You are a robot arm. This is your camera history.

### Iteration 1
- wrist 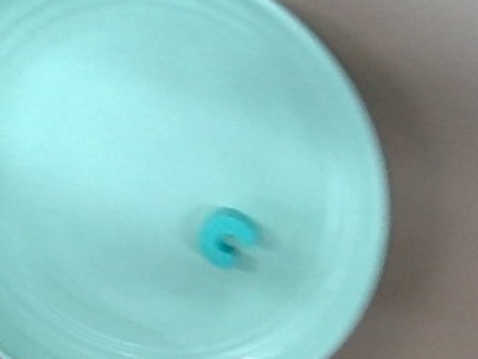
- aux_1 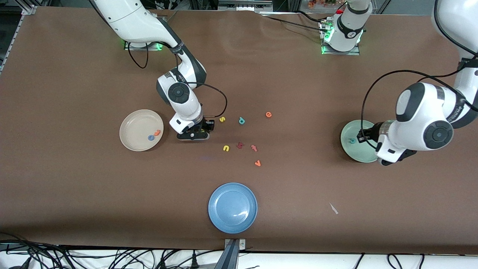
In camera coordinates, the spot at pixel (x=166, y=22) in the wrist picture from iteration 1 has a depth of 10.6 inches.

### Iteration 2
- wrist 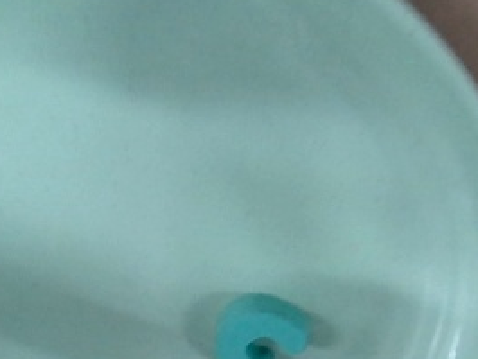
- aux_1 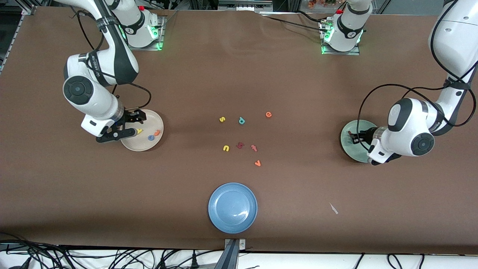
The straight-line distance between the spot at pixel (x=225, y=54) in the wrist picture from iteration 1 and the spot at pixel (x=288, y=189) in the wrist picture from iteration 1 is 2.3 inches.
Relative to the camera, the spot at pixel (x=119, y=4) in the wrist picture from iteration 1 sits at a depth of 10.5 inches.
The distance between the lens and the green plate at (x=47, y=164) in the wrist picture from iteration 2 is 6.6 inches.
